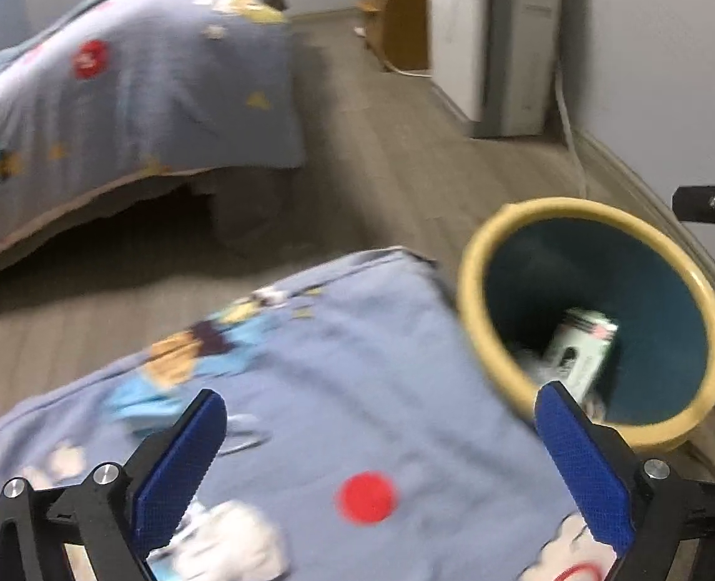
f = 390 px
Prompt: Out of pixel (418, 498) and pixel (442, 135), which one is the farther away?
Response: Pixel (442, 135)

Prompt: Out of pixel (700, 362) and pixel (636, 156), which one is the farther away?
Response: Pixel (636, 156)

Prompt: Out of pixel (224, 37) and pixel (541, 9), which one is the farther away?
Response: Pixel (541, 9)

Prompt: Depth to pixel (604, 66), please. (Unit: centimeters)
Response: 66.4cm

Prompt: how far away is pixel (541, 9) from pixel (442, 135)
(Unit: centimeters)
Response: 45.5cm

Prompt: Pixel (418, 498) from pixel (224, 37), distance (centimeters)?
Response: 63.1cm

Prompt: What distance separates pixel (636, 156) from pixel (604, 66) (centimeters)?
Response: 23.8cm

